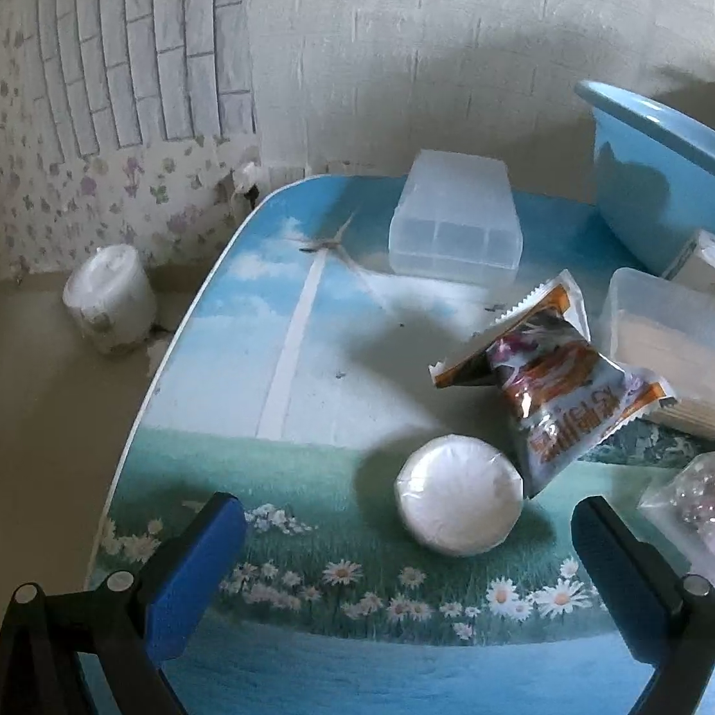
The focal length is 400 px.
Along the viewing direction, how far away is the white round puck?
[1] 11 centimeters
[2] 18 centimeters
=> 1
Along the viewing direction, how far away is the table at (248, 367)?
[1] 10 centimeters
[2] 15 centimeters
[3] 6 centimeters
[4] 23 centimeters
=> 2
Grasp planning: width of the white round puck?
[1] 18 centimeters
[2] 8 centimeters
[3] 4 centimeters
[4] 2 centimeters
=> 3
